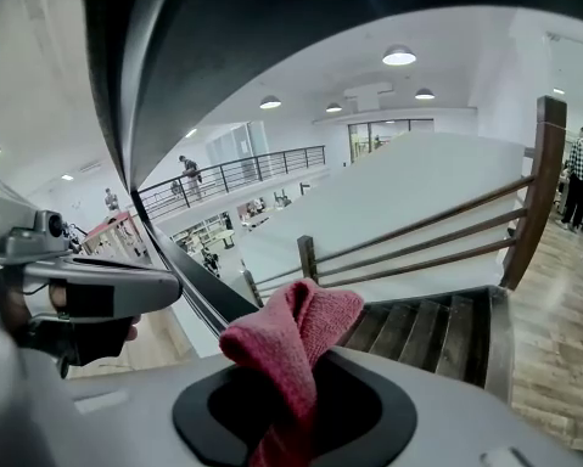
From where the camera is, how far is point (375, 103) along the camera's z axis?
4.469 meters

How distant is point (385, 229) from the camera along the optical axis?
1414mm

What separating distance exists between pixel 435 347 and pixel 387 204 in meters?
1.090

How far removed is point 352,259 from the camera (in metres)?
1.783

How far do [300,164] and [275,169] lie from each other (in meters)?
1.291

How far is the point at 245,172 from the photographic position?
587.5 centimetres

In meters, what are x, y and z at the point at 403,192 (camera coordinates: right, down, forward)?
(0.813, -0.316, 1.207)

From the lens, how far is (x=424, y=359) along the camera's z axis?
31.85 inches

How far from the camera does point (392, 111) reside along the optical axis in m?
4.998

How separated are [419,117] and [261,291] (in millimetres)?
7162

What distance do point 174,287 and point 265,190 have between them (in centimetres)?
609.9

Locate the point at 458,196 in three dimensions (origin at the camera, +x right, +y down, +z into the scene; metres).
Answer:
(1.072, -0.272, 0.929)

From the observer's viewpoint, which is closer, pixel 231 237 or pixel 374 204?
pixel 374 204

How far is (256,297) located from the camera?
4181 millimetres

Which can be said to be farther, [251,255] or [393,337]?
[251,255]

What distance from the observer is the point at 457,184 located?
0.914 m

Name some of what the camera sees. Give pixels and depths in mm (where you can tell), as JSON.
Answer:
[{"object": "crumpled pinkish-red cloth", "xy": [301, 318]}, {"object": "dark wooden staircase", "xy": [425, 325], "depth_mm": 1020}]

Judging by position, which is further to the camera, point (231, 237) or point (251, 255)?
point (231, 237)
